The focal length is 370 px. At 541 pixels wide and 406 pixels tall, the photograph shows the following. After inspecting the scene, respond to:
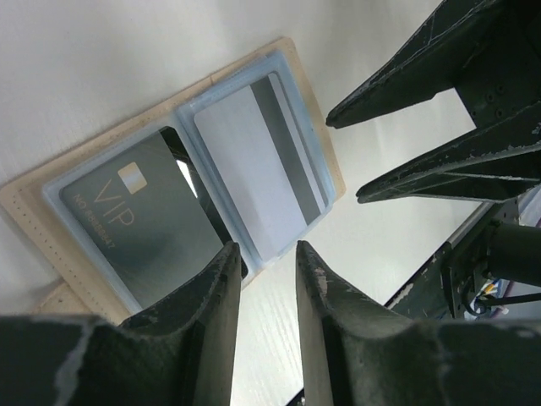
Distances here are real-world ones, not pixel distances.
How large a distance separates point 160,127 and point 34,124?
4.7 centimetres

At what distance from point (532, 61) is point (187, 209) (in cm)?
16.3

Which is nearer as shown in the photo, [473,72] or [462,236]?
[473,72]

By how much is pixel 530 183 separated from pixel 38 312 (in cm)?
21.6

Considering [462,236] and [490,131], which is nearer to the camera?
[490,131]

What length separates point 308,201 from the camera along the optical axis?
21.3 cm

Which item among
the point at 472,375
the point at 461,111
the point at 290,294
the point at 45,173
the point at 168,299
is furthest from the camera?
the point at 461,111

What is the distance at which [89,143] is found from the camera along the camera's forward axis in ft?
0.473

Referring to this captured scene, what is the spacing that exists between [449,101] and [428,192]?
0.207 meters

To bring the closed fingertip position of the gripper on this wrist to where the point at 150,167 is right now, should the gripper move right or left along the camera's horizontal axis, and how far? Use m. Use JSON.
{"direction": "left", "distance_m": 0.050}

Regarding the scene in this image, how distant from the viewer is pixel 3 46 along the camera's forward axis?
0.407 ft

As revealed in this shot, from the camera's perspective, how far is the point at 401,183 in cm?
16.2

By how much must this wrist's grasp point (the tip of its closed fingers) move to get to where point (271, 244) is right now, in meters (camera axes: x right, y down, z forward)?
(0.002, 0.004, 0.049)

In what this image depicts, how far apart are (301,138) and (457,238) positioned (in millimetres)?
255

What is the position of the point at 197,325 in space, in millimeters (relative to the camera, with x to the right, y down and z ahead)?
(-14, 23, 69)

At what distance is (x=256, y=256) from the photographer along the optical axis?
0.196 metres

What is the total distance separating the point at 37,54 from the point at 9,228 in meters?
0.063

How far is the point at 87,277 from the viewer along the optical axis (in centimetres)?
14.7

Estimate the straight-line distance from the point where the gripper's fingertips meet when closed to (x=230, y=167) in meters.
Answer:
0.050

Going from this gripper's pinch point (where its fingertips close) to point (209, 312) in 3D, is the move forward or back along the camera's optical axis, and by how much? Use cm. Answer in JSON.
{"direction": "back", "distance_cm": 7.1}

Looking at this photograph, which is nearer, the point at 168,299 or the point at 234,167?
the point at 168,299

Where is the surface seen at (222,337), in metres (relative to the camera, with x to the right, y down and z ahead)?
(-0.012, 0.033, 0.090)

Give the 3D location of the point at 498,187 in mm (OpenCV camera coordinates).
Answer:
(113, -8, 180)

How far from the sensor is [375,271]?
0.938 feet

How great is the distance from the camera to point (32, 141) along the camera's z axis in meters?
0.132

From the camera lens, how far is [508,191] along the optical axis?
180 mm

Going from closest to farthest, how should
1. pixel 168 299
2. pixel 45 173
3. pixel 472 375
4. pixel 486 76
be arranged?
pixel 472 375 → pixel 168 299 → pixel 45 173 → pixel 486 76
